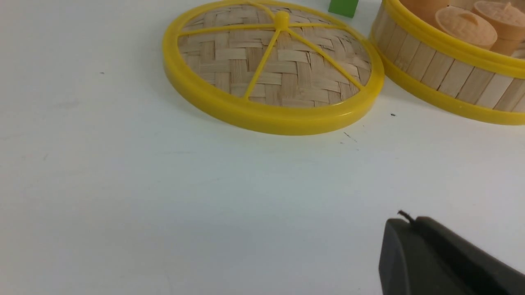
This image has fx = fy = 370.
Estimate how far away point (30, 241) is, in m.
0.210
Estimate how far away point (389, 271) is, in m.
0.107
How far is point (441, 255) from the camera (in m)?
0.094
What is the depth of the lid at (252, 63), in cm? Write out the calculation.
Actual span ≈ 20.7 cm
Edge pixels: (164, 49), (382, 84)
Span in the image = √((382 − 164)² + (84 − 49)²) = 221 px
Depth = focal length × actual span ÷ span in the image = 370 × 20.7 ÷ 221 = 34.7 cm
